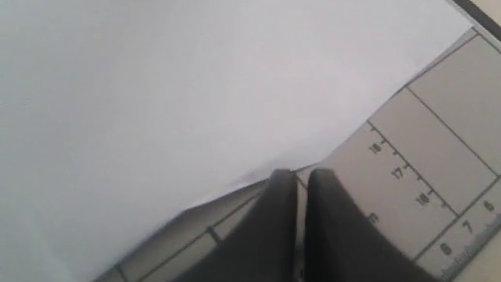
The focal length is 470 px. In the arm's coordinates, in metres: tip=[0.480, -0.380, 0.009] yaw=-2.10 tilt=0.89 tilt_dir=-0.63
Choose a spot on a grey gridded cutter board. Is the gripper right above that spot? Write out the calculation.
Grey gridded cutter board: at (443, 164)
Where the gripper would land: (299, 213)
Error right in the image ≈ 0.044 m
Error up in the image ≈ 0.018 m
Image right, in the arm's axes = (cos(yaw), sin(yaw)) = (cos(-2.10), sin(-2.10)) = (-0.505, -0.863)
Image up, in the arm's axes = (-sin(yaw), cos(yaw)) = (0.863, -0.505)
Move = error right · image right + error up · image up = 0.044 · (-0.505, -0.863) + 0.018 · (0.863, -0.505) = (-0.007, -0.047) m
Goal = tip + move = (0.480, -0.380) + (-0.007, -0.047) = (0.473, -0.427) m
Length of the move = √((-0.007)² + (-0.047)²) = 0.048 m
Lined up (within 0.02 m)? 0.048 ≥ 0.02, so no
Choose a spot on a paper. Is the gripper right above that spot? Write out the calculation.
Paper: at (199, 50)
Where the gripper would land: (299, 213)
Error right in the image ≈ -0.033 m
Error up in the image ≈ 0.052 m
Image right, in the arm's axes = (cos(yaw), sin(yaw)) = (cos(-2.10), sin(-2.10)) = (-0.505, -0.863)
Image up, in the arm's axes = (-sin(yaw), cos(yaw)) = (0.863, -0.505)
Move = error right · image right + error up · image up = -0.033 · (-0.505, -0.863) + 0.052 · (0.863, -0.505) = (0.062, 0.002) m
Goal = tip + move = (0.480, -0.380) + (0.062, 0.002) = (0.542, -0.378) m
Length of the move = √(0.062² + 0.002²) = 0.062 m
Lined up (within 0.02 m)? 0.062 ≥ 0.02, so no
